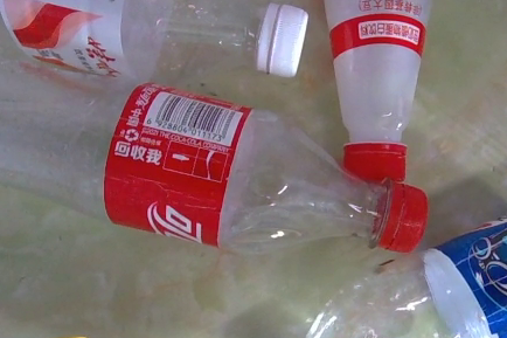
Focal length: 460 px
[request] Which way does the blue-label bottle near [502, 283] travel if it's shoved outward, away from the photo's middle, left or right?
[reply] Right.
[request] Suppose the wrist-camera picture is spun 180 degrees. Of the red cap near [375, 161] or the blue-label bottle near [502, 283], which ends up closer to the image's top?
[reply] The blue-label bottle.
[request] Pushed sideways the long way to the frame's border, which border does the red cap near [375, 161] hit, right or left?
[reply] Left.
[request] After rotating the image 180 degrees, would the blue-label bottle near [502, 283] be shown lower than the red-label bottle near [235, 184]?
[reply] No.
[request] A pointer held at the red cap near [375, 161] should indicate the blue-label bottle near [502, 283]. Which way in the image does it aim horizontally, right or left?
[reply] Right.
